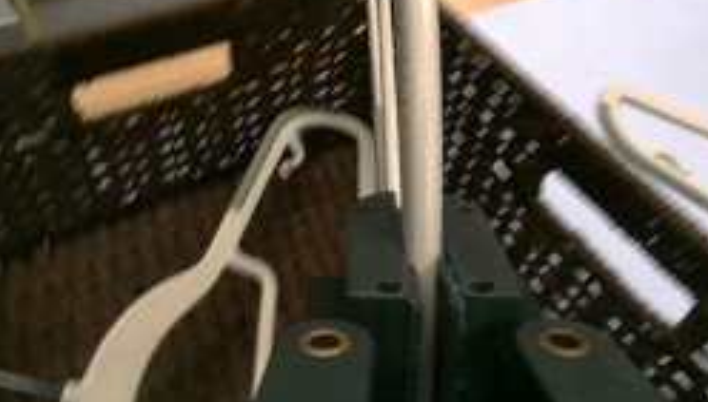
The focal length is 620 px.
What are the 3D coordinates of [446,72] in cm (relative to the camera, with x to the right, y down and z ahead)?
(4.5, -6.3, 30.6)

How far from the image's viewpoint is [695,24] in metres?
0.520

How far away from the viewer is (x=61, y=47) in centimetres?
26.5

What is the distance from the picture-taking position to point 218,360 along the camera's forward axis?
0.294 metres

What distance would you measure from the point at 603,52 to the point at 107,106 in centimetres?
37.1

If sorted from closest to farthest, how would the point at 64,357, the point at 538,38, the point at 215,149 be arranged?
the point at 64,357, the point at 215,149, the point at 538,38

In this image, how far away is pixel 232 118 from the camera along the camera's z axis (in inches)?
13.56

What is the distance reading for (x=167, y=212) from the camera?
1.141 feet

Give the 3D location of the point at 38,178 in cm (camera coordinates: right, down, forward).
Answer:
(-15.5, -1.1, 30.1)

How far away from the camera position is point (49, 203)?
0.313m

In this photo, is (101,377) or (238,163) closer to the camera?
(101,377)

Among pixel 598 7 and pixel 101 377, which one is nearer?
pixel 101 377

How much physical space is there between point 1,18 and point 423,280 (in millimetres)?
1464

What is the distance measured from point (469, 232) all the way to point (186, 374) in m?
0.230

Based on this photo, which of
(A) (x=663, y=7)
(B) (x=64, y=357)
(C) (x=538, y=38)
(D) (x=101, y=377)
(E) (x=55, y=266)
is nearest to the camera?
(D) (x=101, y=377)

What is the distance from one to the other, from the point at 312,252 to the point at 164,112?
0.107 metres

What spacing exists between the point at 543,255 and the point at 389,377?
0.742 ft

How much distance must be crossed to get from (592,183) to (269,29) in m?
0.176

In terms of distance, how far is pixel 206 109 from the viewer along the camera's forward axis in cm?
33.2

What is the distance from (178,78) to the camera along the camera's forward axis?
1.452ft

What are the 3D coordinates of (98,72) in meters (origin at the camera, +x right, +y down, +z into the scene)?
(-0.117, -0.059, 0.282)

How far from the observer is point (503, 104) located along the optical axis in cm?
27.6

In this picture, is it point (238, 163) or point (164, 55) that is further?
point (238, 163)
